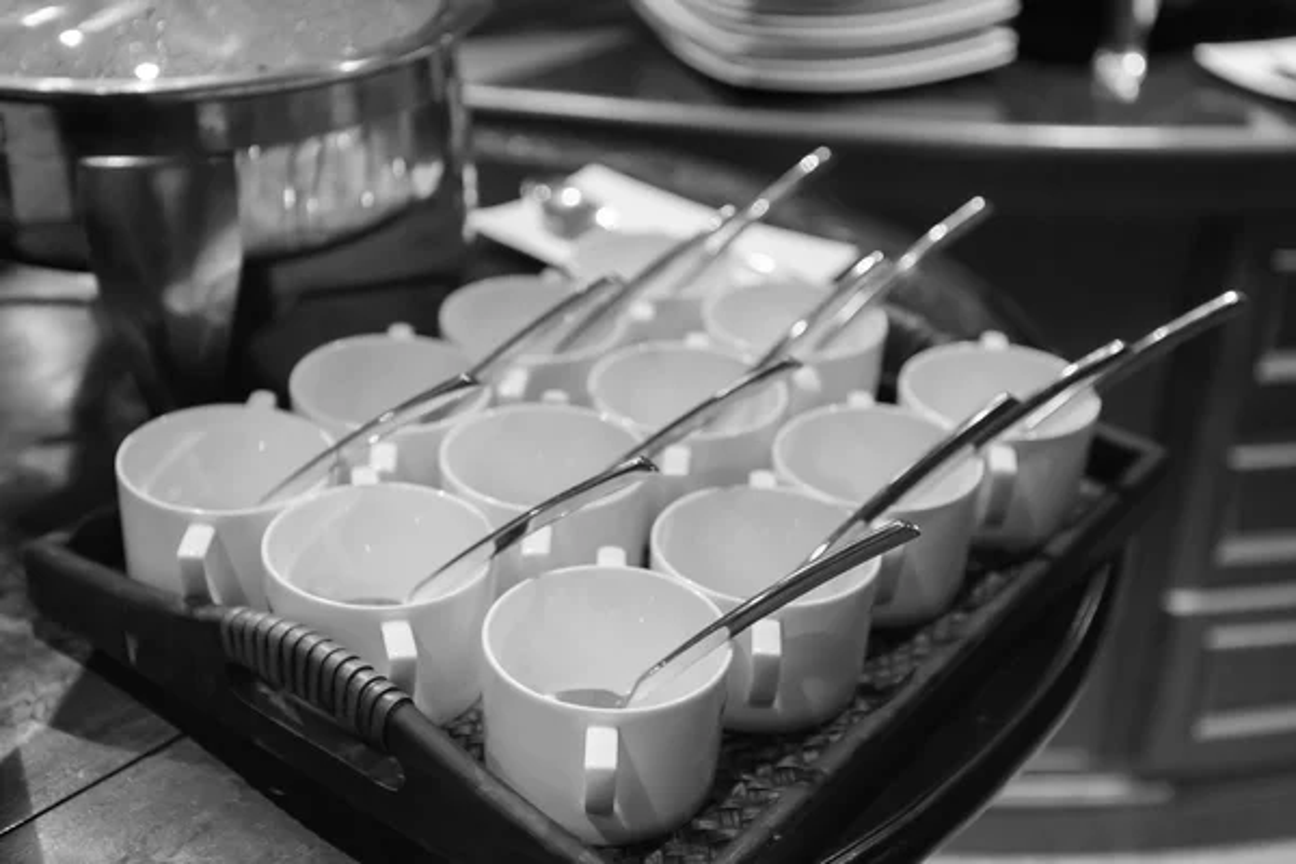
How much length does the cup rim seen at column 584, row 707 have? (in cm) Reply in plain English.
The longest side of the cup rim seen at column 584, row 707 is approximately 7.5 cm.
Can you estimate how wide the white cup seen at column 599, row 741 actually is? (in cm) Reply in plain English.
The real-world width of the white cup seen at column 599, row 741 is close to 7.5 cm.
